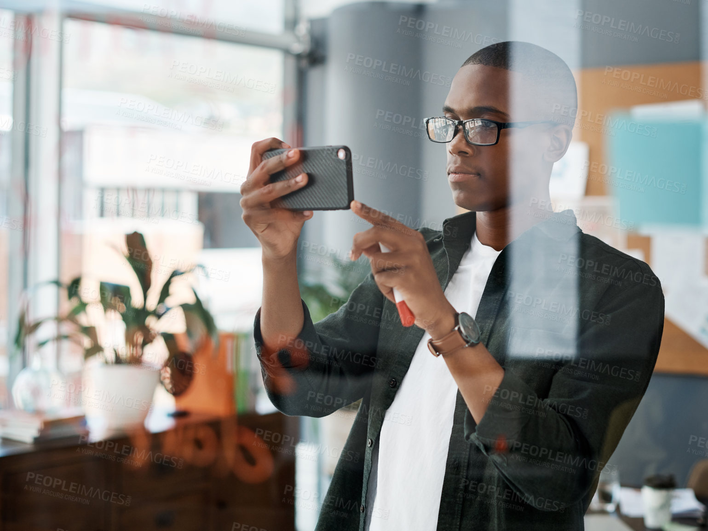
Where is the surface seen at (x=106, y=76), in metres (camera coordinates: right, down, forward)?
(-0.64, -0.49, 1.77)

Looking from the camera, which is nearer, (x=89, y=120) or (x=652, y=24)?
(x=652, y=24)

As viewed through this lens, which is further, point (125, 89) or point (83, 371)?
point (125, 89)

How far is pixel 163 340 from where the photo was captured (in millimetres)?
1475

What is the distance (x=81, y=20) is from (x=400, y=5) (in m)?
0.86

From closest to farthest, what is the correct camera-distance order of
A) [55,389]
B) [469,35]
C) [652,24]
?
[469,35]
[652,24]
[55,389]

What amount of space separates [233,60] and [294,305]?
1.36 meters

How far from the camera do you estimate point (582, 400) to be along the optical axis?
58 centimetres

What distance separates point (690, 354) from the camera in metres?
1.54

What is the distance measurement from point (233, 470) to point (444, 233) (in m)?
1.04

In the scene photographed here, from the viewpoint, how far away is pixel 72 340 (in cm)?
145

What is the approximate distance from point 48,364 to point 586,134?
1350 mm

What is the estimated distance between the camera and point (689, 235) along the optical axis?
4.75 feet

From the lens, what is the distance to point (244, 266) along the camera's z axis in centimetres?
159

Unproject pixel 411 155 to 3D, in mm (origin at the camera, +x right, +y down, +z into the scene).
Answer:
(97, -187, 1169)

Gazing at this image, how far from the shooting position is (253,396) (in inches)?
62.9

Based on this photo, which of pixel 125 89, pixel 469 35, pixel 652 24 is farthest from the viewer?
pixel 125 89

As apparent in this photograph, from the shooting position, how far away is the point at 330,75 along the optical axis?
1.63 metres

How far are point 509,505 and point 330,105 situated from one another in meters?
1.12

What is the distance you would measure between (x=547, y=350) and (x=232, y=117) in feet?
4.55

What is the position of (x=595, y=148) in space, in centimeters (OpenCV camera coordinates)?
(45, -22, 128)

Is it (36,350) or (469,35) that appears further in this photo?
(36,350)

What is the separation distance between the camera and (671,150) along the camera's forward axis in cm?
141
